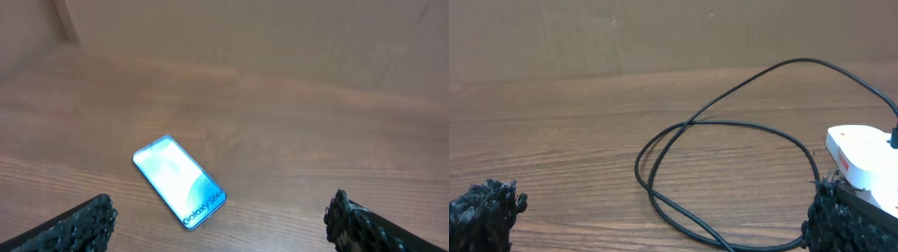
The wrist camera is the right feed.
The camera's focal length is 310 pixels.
* **side offset from the jaws to the socket @ column 882, row 164:** 19.1 cm to the right.
* **the socket @ column 882, row 164 along-axis offset from the jaw tips:** 14.6 cm.
